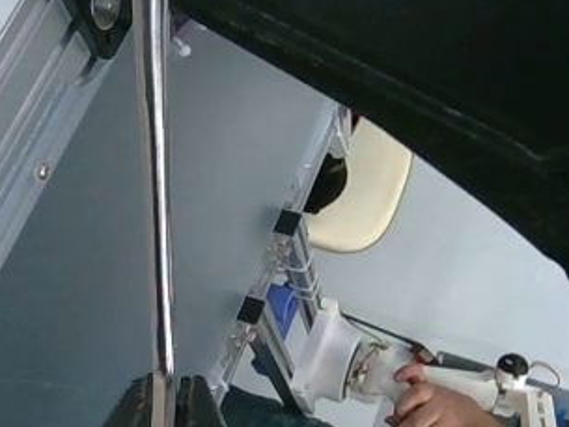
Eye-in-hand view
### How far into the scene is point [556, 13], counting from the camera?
roughly 11.6 centimeters

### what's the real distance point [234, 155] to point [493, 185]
roughly 59.8 centimeters

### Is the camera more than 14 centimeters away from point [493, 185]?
no

